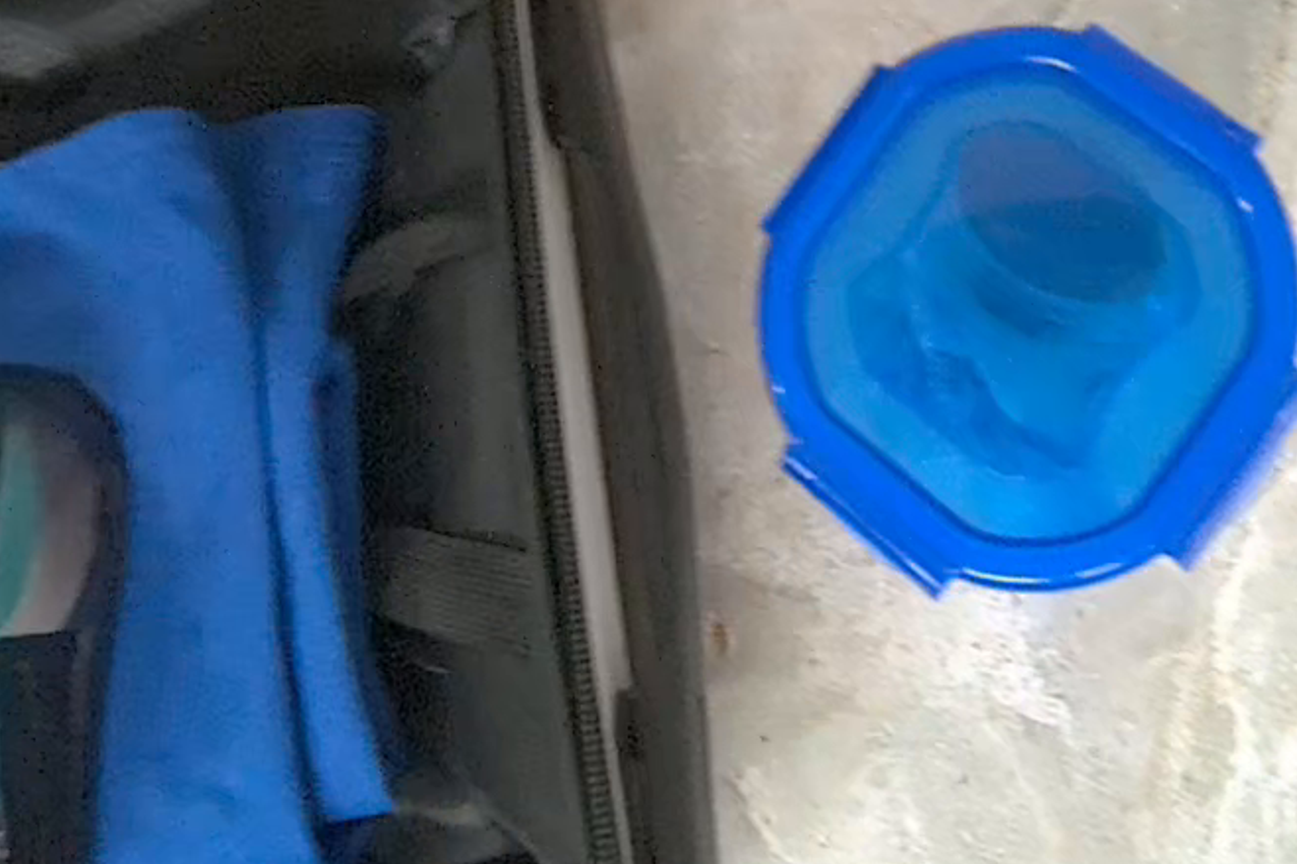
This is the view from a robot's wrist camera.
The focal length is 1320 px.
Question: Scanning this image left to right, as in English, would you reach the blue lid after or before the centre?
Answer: after

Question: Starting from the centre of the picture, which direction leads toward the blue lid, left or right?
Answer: right

